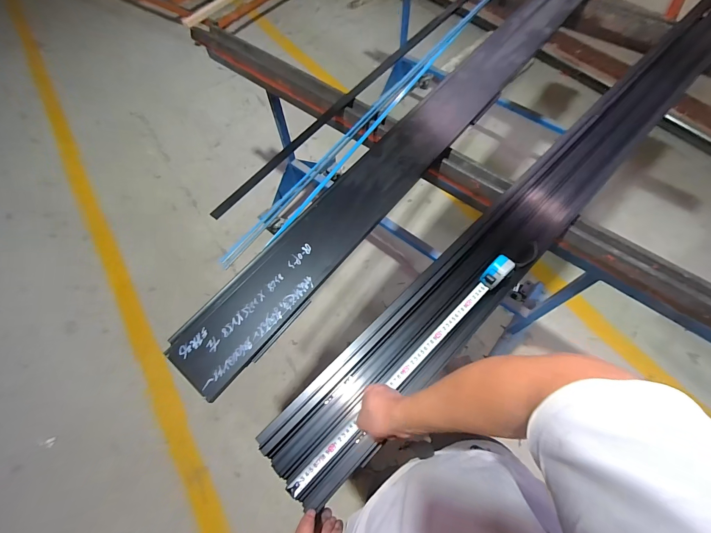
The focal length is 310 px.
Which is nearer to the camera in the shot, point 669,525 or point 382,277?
point 669,525

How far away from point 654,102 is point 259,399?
184.4 cm

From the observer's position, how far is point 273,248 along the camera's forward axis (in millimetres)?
746

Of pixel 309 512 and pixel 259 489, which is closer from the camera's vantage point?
pixel 309 512

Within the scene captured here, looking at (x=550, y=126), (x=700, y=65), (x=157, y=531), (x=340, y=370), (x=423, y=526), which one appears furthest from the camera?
(x=550, y=126)

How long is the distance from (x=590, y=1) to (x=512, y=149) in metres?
1.10

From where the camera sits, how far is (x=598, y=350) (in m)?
1.39

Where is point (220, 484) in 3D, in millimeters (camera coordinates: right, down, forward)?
(-604, 977, 1397)

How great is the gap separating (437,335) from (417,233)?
53.32 inches

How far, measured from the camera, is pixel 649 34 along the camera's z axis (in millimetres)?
1191

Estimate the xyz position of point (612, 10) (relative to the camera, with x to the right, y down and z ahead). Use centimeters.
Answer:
(101.7, -101.4, 123.8)

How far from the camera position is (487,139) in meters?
2.13

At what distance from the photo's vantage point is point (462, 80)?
3.393ft

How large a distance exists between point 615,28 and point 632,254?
1.10 meters

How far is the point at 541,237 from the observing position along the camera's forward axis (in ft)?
2.46

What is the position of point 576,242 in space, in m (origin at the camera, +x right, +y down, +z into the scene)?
(0.557, -0.061, 0.788)

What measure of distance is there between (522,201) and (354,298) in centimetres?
103.2

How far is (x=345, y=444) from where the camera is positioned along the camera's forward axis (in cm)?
58.3

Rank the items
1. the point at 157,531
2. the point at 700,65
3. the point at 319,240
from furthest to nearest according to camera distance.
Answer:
the point at 157,531 → the point at 700,65 → the point at 319,240

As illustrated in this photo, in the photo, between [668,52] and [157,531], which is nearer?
[668,52]

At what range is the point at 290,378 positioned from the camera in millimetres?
1534

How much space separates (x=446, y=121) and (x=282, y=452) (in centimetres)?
105.9

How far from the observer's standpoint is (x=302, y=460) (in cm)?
58.6
